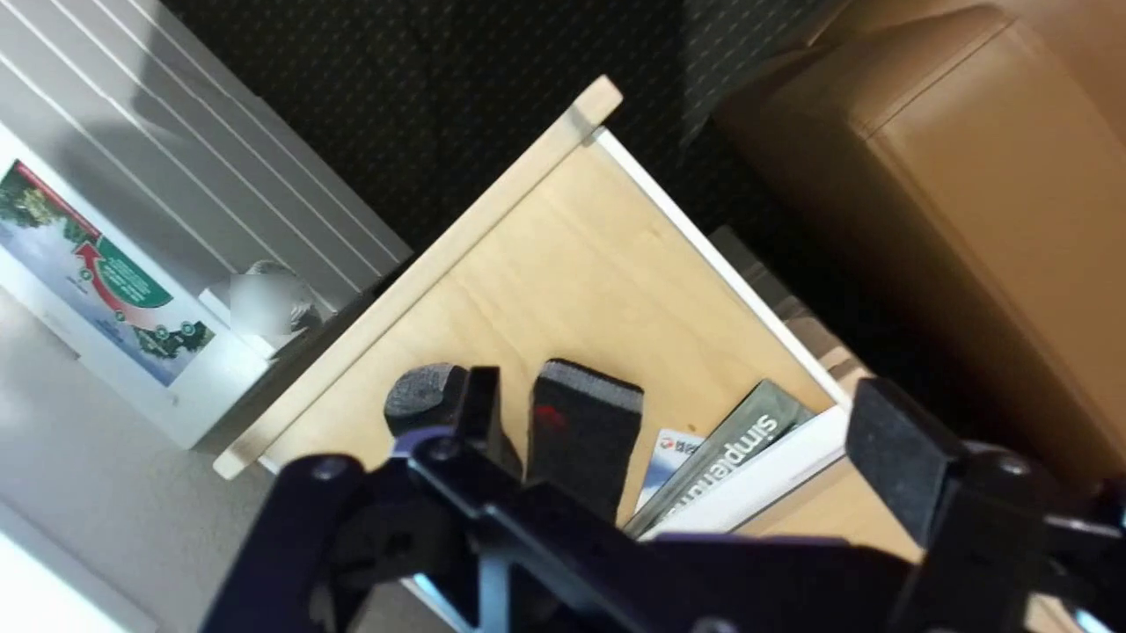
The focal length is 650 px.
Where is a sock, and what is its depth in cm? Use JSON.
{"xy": [584, 427], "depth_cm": 41.7}
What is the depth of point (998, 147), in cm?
36.3
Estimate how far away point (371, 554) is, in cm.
11.1
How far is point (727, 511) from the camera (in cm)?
46.0
